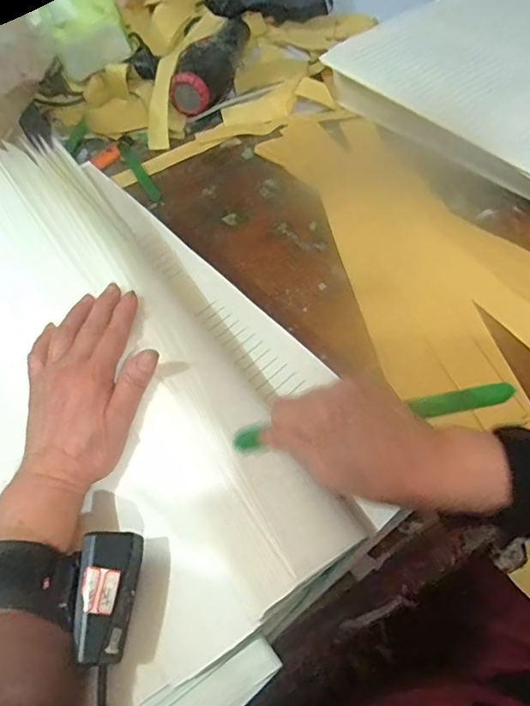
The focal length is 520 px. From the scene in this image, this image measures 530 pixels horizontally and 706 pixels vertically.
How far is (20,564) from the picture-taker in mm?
299

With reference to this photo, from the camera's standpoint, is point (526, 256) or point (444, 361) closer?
point (444, 361)

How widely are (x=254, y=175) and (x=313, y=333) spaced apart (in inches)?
11.34

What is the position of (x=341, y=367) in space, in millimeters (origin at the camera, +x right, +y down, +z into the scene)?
(78, 14, 535)

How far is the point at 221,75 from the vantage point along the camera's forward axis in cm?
78.6

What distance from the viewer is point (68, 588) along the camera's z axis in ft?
1.005

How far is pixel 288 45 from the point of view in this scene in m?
0.909

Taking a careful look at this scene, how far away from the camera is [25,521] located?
318 millimetres

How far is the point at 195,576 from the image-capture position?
0.324 meters

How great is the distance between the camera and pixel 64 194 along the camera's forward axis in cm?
49.9

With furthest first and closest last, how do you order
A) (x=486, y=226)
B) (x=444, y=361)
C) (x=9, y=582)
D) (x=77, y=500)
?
(x=486, y=226)
(x=444, y=361)
(x=77, y=500)
(x=9, y=582)

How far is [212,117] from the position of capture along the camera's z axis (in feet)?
2.644

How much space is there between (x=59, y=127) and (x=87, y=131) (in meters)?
0.088

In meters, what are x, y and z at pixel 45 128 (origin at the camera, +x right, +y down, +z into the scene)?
(-0.329, -0.338, 0.771)

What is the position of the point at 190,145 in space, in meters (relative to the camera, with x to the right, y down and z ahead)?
(-0.111, -0.311, 0.773)

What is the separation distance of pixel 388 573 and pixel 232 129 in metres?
0.638

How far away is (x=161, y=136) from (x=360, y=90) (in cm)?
29.6

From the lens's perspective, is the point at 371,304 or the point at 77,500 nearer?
the point at 77,500

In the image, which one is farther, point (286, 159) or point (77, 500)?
point (286, 159)

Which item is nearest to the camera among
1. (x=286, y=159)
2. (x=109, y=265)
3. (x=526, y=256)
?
(x=109, y=265)

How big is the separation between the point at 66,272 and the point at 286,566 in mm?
302

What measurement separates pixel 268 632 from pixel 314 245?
44.0cm

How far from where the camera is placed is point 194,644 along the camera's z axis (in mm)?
310
